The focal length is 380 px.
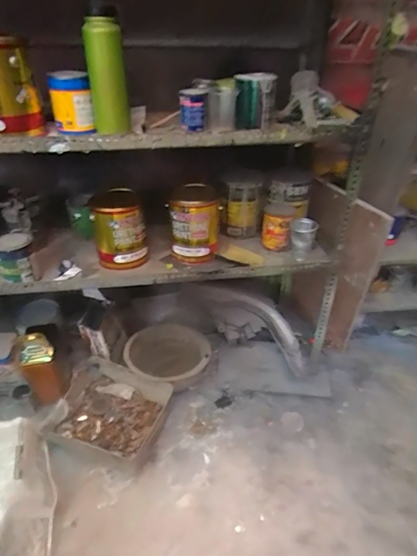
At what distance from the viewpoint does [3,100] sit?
2.714 ft

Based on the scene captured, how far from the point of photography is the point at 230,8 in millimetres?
1000

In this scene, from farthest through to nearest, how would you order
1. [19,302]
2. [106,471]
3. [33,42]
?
[19,302] > [106,471] > [33,42]

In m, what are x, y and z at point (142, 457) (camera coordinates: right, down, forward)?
(-0.204, 0.559, 1.169)

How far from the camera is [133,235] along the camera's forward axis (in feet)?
3.62

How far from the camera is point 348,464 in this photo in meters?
1.17

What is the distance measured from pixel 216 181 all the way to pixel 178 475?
0.93 m

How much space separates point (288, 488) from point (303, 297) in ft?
2.76

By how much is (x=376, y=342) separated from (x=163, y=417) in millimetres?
960

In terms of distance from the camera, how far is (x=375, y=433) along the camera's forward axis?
1.24 m

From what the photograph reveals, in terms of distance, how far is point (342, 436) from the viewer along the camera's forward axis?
123.3cm

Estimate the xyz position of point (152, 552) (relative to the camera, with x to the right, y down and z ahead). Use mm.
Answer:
(-150, 728, 996)

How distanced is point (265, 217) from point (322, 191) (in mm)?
201

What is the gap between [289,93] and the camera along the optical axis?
3.444ft

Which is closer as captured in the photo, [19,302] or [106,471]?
[106,471]

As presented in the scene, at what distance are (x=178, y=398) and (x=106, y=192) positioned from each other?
78.9 cm

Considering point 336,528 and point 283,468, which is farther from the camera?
point 283,468

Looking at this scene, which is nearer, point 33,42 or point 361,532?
point 33,42

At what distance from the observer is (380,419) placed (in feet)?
4.17

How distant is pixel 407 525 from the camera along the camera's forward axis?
103.5 centimetres

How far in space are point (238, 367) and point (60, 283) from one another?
0.73 meters

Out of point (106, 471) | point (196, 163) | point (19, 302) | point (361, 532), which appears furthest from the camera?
point (19, 302)

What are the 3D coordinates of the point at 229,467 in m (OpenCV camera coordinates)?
(0.066, 0.593, 1.171)
